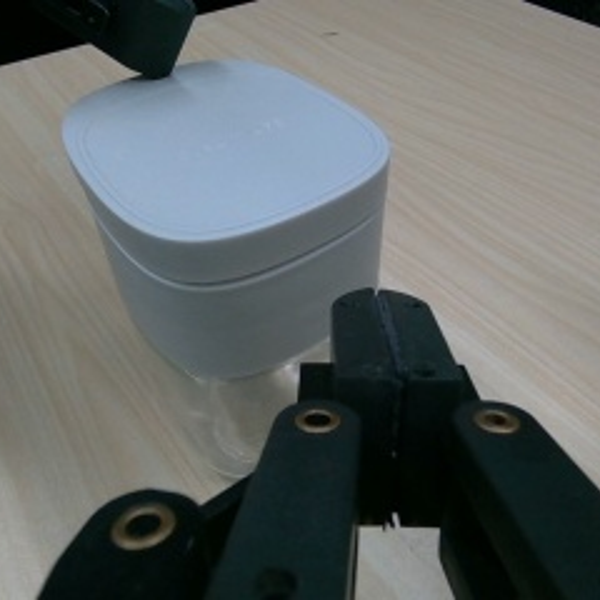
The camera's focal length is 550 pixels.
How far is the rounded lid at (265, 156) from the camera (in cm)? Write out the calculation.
Physical size ≈ 7.6 cm
Endpoints: (91, 204), (376, 126)
Size in pixels = √((376 − 91)² + (204 − 126)²) = 295 px
Distance = focal length × physical size / size in pixels = 550 × 7.6 / 295 = 14.2 cm
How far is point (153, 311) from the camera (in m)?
0.14
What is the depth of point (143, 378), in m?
0.23
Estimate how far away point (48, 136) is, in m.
0.36
